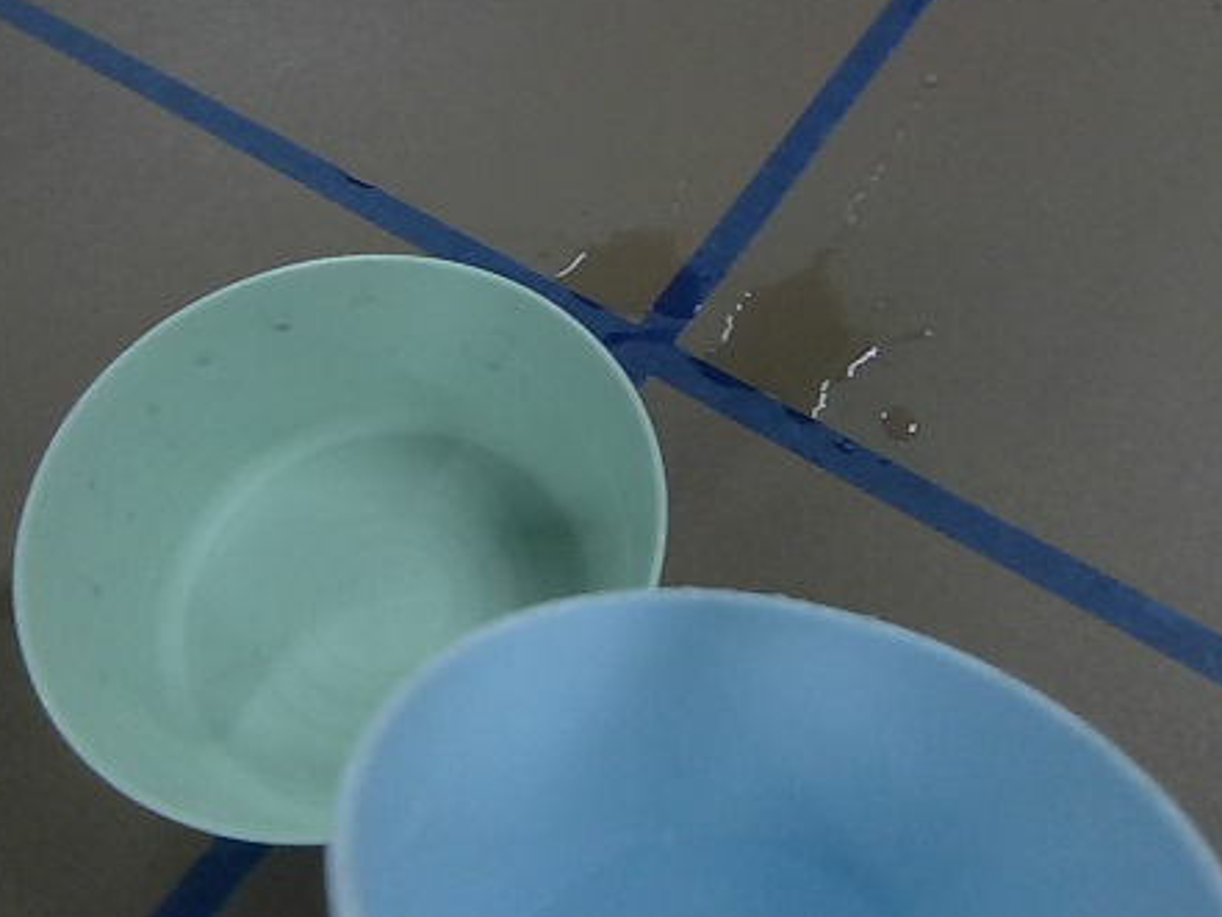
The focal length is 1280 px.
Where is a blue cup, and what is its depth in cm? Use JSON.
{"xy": [658, 829], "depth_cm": 16.2}
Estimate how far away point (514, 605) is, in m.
0.265
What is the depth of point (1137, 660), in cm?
25.7
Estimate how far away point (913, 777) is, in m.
0.157
